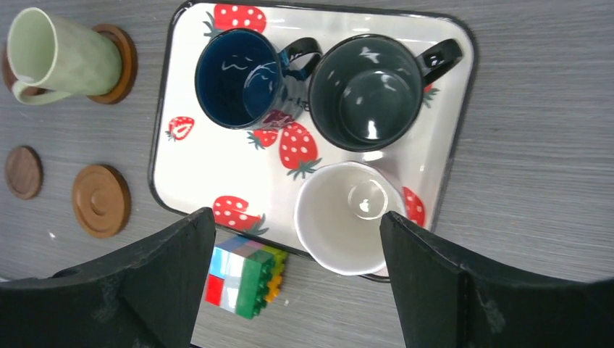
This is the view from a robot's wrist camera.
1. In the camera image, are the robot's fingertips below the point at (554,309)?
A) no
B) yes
A)
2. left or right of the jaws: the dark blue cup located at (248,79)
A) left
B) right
A)
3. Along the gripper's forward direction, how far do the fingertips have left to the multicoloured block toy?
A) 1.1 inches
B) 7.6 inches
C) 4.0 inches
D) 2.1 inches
D)
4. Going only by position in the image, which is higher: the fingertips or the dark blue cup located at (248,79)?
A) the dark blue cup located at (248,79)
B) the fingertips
A)
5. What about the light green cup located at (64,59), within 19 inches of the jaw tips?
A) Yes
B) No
A)
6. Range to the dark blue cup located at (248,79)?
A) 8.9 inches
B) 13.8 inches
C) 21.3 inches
B)
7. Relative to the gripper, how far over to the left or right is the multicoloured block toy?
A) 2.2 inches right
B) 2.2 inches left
B)
